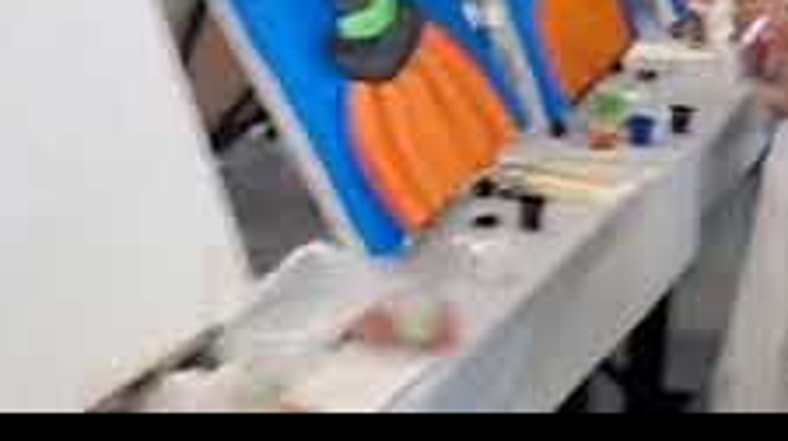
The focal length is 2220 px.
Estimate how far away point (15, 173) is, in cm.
228.8
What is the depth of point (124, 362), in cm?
235.4
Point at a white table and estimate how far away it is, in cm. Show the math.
Pixel: (562, 278)
Edge pixels: (313, 407), (768, 120)
Apparent span = √((768 - 313)² + (407 - 120)²) = 538 px
Physical span ≈ 68.0 cm
Distance = focal length · physical span / apparent span = 2220 · 68.0 / 538 = 280.6 cm
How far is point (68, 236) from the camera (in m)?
2.326
